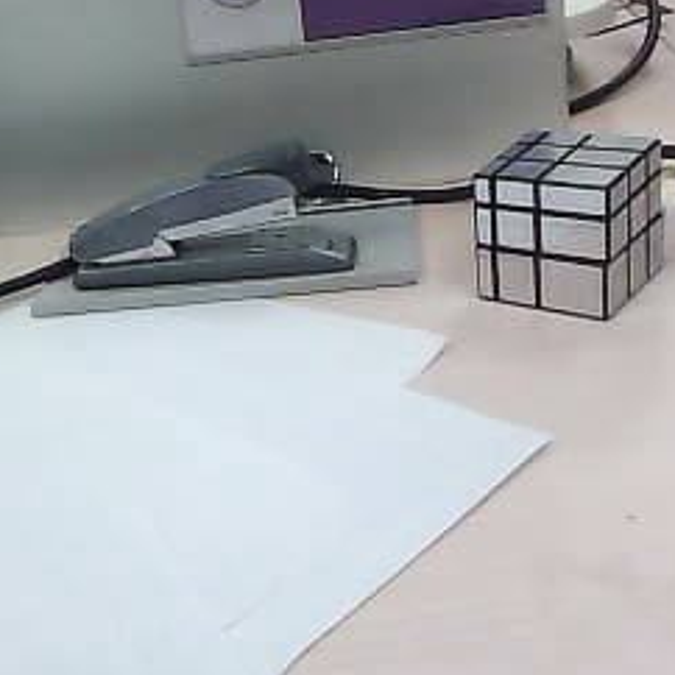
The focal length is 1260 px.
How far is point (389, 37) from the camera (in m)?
0.646
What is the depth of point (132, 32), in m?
0.656
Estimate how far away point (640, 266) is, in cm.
52.4
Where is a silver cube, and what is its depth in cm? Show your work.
Pixel: (570, 218)
Opposite edges: (475, 221), (665, 230)
Size in pixels = √((665 − 475)² + (230 − 221)²) = 190 px
True size ≈ 7.7 cm
Depth = focal length × true size ÷ size in pixels = 1260 × 7.7 ÷ 190 = 51.1 cm
